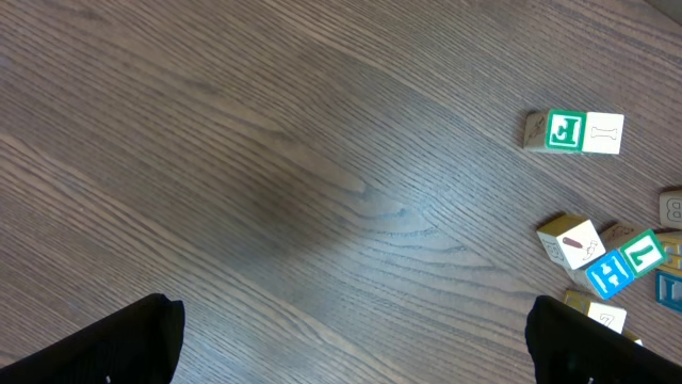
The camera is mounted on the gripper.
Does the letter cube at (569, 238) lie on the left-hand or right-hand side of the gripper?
right
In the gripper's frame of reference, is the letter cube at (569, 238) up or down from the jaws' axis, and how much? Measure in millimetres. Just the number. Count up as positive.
-79
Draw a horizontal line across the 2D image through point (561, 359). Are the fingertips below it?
no
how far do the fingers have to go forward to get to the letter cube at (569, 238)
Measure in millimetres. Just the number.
156
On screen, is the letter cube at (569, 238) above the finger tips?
yes
